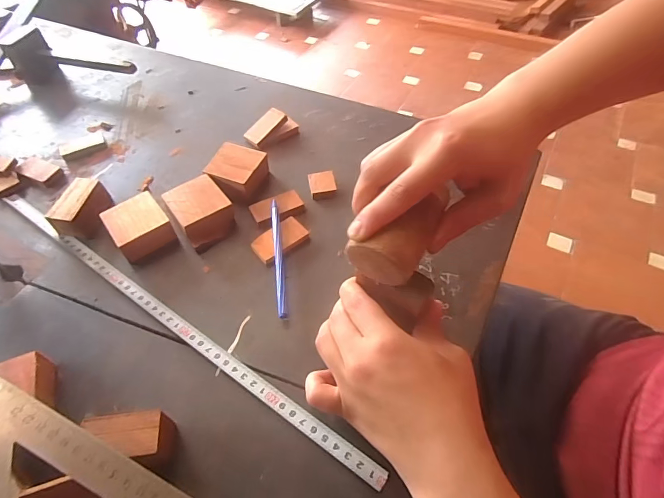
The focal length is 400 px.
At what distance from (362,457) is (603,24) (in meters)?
0.35

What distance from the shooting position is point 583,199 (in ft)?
5.57

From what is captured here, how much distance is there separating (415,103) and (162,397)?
2033mm

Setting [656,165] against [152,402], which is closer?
[152,402]

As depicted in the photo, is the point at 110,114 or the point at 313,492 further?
the point at 110,114

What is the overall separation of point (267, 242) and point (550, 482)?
35.1 centimetres

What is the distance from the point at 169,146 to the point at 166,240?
0.527 ft

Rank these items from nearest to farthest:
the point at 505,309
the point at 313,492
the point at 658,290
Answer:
the point at 313,492, the point at 505,309, the point at 658,290

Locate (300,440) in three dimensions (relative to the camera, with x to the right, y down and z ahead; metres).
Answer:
(-0.024, 0.140, 0.295)

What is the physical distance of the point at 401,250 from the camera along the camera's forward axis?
272 millimetres

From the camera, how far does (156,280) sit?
383mm

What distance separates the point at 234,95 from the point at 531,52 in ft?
7.65

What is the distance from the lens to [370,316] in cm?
28.7

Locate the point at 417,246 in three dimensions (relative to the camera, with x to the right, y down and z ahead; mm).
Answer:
(58, -2, 282)

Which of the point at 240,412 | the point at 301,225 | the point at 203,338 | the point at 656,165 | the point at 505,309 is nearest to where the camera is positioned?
the point at 240,412

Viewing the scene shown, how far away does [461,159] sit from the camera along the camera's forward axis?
0.894ft

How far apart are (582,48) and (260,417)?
0.35 metres

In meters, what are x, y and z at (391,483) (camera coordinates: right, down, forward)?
(0.040, 0.163, 0.285)

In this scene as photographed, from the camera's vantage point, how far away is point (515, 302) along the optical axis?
0.56 meters

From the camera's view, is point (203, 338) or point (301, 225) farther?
point (301, 225)

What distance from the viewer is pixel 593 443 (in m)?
0.37

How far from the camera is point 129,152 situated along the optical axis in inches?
19.63

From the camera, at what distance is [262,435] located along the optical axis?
11.73 inches
